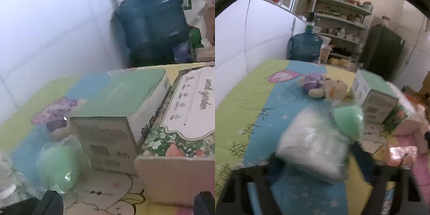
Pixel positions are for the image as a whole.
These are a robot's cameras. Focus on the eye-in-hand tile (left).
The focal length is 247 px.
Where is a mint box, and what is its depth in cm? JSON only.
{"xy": [119, 117], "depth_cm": 18.9}
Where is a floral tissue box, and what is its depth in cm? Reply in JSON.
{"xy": [203, 131], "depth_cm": 15.7}
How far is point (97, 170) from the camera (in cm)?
24.6
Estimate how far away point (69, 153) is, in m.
0.225
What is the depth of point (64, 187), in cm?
21.7
